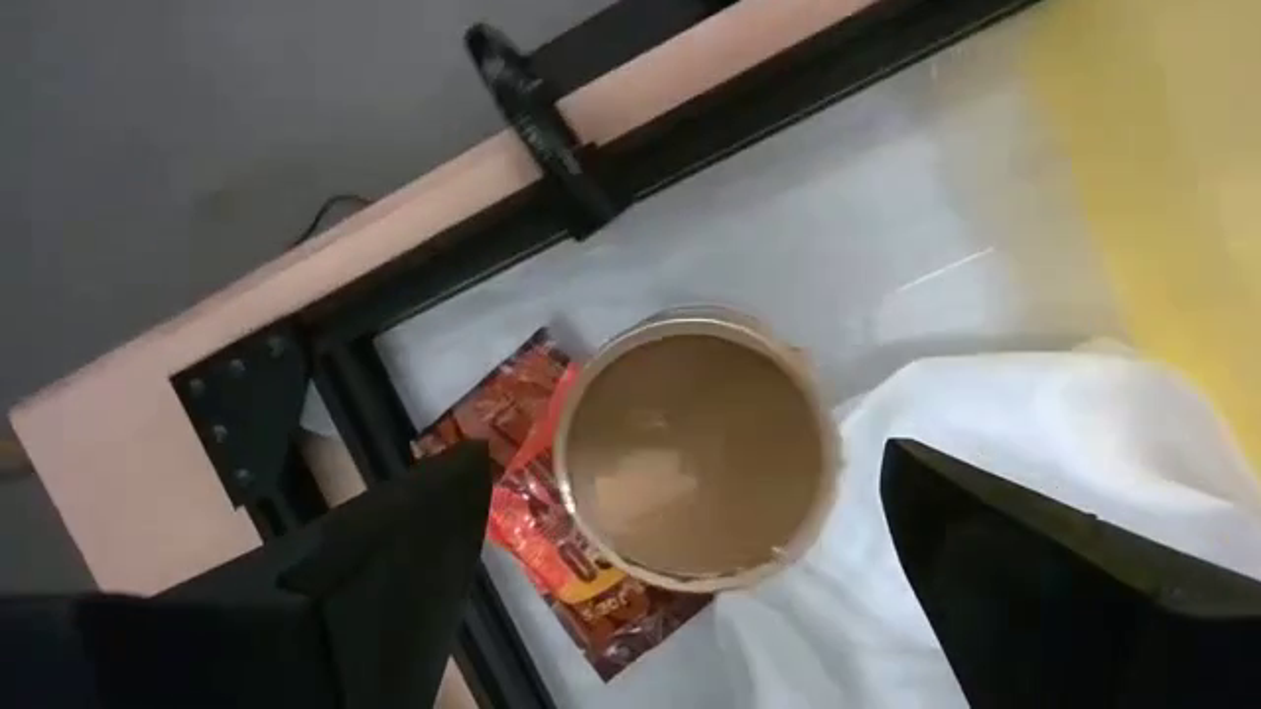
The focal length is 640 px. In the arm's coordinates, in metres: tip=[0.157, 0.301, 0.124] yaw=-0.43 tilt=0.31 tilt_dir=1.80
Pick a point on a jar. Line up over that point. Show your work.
Jar: pixel (692, 451)
Going straight down, the gripper lands at: (706, 441)
Offset right in the picture: about -0.002 m
Offset up in the picture: about -0.002 m
Picture right, in the arm's axes = (cos(yaw), sin(yaw)) = (cos(-0.43), sin(-0.43)) = (0.909, -0.417)
Picture up, in the arm's axes = (-sin(yaw), cos(yaw)) = (0.417, 0.909)
Move = offset right * picture right + offset up * picture up = -0.002 * (0.909, -0.417) + (-0.002) * (0.417, 0.909) = (-0.003, -0.001) m
Target = tip + move = (0.157, 0.301) + (-0.003, -0.001) = (0.154, 0.300) m
Length of the move = sqrt((-0.003)^2 + (-0.001)^2) = 0.003 m
Lined up before moving (within 0.02 m)? 0.003 < 0.02, so yes
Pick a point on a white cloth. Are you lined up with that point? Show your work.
White cloth: pixel (1045, 424)
Going straight down, the gripper lands at: (706, 441)
Offset right in the picture: about 0.092 m
Offset up in the picture: about -0.007 m, after correcting for the viewing angle (in raw pixels, the point is above the landing spot)
Picture right, in the arm's axes = (cos(yaw), sin(yaw)) = (cos(-0.43), sin(-0.43)) = (0.909, -0.417)
Picture up, in the arm's axes = (-sin(yaw), cos(yaw)) = (0.417, 0.909)
Move = offset right * picture right + offset up * picture up = 0.092 * (0.909, -0.417) + (-0.007) * (0.417, 0.909) = (0.081, -0.045) m
Target = tip + move = (0.157, 0.301) + (0.081, -0.045) = (0.238, 0.256) m
Length of the move = sqrt(0.081^2 + (-0.045)^2) = 0.093 m
Lined up (within 0.02 m)? 0.093 >= 0.02, so no
